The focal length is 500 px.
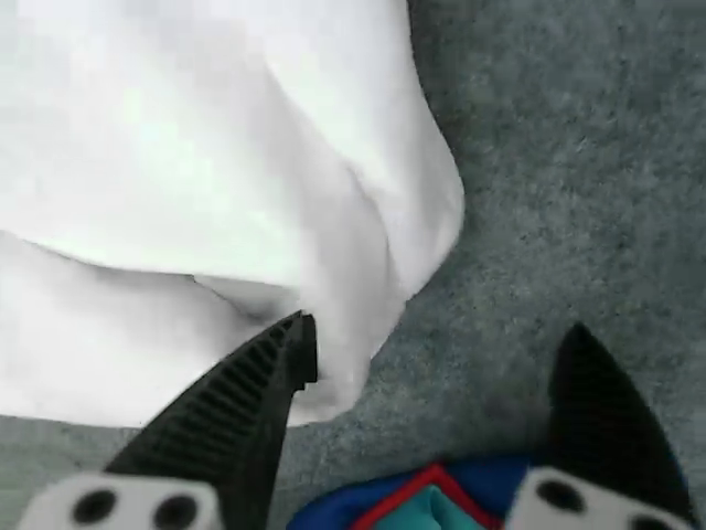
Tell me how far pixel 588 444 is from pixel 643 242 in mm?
115

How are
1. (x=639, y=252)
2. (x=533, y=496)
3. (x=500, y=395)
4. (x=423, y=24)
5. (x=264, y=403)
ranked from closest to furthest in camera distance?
(x=533, y=496)
(x=264, y=403)
(x=423, y=24)
(x=639, y=252)
(x=500, y=395)

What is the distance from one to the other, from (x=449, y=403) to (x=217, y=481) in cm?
14.6

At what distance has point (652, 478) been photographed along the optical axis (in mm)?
77

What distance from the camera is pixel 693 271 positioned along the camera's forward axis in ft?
0.585

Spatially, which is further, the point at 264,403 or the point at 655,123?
the point at 655,123

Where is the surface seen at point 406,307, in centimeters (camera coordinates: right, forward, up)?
(2.3, 18.9, -1.9)

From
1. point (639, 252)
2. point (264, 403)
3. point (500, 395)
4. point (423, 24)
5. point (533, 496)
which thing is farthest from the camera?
point (500, 395)

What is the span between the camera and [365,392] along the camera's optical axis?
0.210 metres

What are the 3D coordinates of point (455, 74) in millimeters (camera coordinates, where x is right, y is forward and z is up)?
(33, 152, 56)

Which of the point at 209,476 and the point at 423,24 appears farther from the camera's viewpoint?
the point at 423,24

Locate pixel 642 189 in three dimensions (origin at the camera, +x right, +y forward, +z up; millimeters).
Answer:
(97, 165, 23)

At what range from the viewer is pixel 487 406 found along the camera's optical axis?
21.0 cm

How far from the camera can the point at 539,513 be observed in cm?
7.1

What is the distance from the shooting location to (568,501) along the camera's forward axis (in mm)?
75

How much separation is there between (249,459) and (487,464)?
0.163 m

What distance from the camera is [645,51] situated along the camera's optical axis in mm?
146

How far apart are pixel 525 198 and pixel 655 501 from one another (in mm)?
111

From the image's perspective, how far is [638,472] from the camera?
0.078 m

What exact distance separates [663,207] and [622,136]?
1.19 inches

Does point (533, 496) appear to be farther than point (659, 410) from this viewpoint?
No

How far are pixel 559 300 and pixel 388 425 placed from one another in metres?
0.089

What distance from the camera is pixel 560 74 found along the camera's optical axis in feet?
0.494
